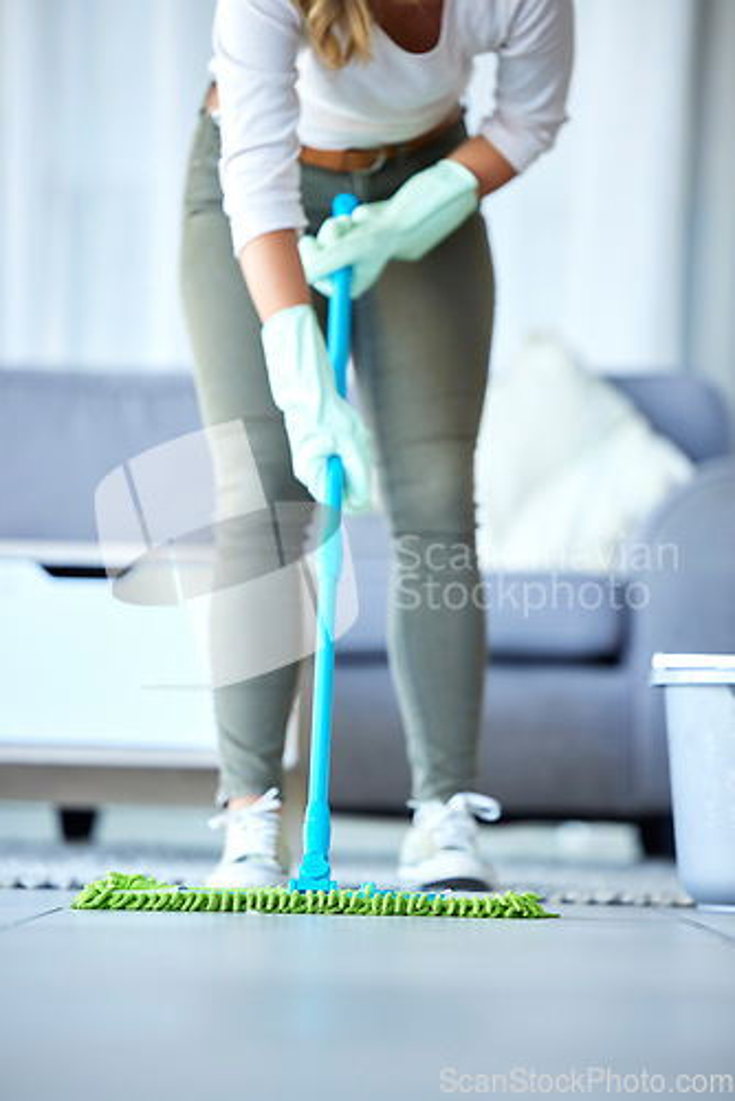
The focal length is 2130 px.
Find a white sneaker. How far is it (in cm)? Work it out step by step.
Position in the image: (447, 844)
Edge pixels: (421, 888), (474, 793)
Size in the image = sqrt((474 - 421)^2 + (888 - 793)^2) = 109 px
True size ≈ 14.2 cm
Depth = focal length * true size / size in the image = 2130 * 14.2 / 109 = 277.5 cm
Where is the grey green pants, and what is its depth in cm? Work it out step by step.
Position in the image: (412, 463)
Edge pixels: (326, 172), (412, 793)
Size in the image = sqrt((412 - 326)^2 + (793 - 172)^2) = 627 px
True size ≈ 85.1 cm
Depth = focal length * true size / size in the image = 2130 * 85.1 / 627 = 289.1 cm
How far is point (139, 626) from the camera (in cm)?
381.8
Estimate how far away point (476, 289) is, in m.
2.938
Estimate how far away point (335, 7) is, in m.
2.700
